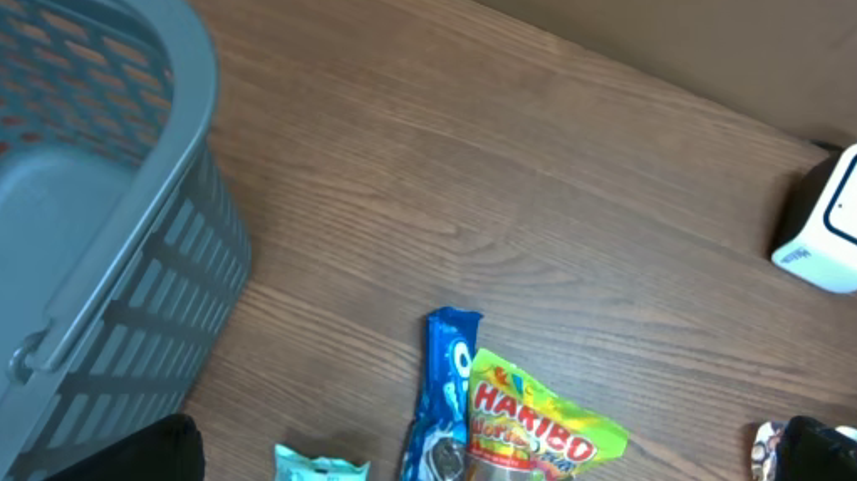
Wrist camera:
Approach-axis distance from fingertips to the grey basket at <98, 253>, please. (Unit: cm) 12.6 cm
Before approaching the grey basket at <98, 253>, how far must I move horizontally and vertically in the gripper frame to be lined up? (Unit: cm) 15.6 cm to the left; 2.4 cm down
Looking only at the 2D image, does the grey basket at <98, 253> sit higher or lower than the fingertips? higher
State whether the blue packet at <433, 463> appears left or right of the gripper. left
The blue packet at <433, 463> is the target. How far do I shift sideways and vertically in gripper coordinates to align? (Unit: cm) 4.0 cm to the left; 27.3 cm down
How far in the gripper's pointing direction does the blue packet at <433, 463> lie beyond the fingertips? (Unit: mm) 251 mm
